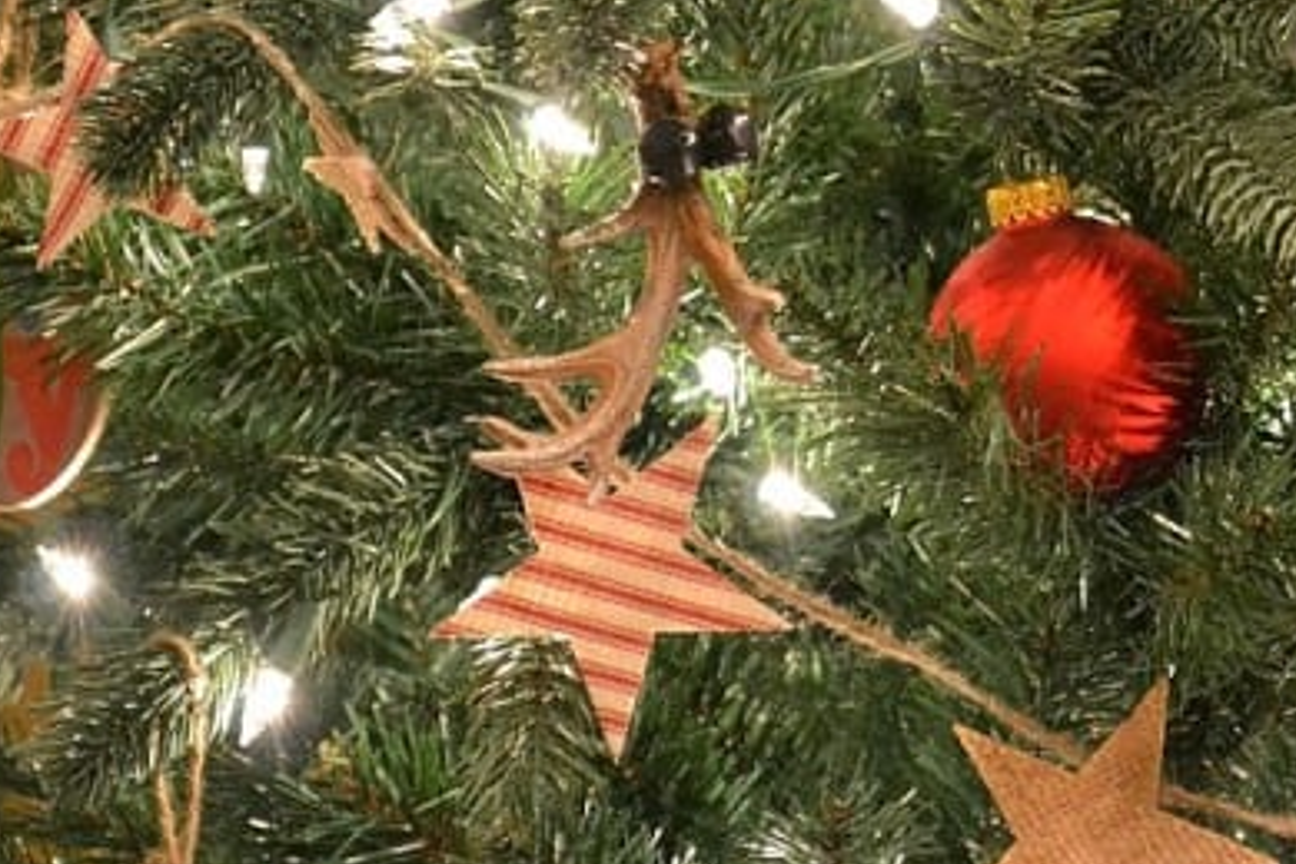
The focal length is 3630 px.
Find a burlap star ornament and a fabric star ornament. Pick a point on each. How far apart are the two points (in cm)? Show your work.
Burlap star ornament: at (1094, 845), depth ≈ 98.1 cm
Fabric star ornament: at (613, 579), depth ≈ 93.0 cm
Gap in the image plane ≈ 14.6 cm
Depth gap = 98.1 - 93.0 = 5.1 cm
Distance = sqrt(gap in the image plane^2 + depth gap^2) = sqrt(14.6^2 + 5.1^2) = 15.5 cm
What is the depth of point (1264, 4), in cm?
100.2
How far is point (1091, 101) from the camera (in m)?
1.033
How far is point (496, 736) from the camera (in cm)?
97.4
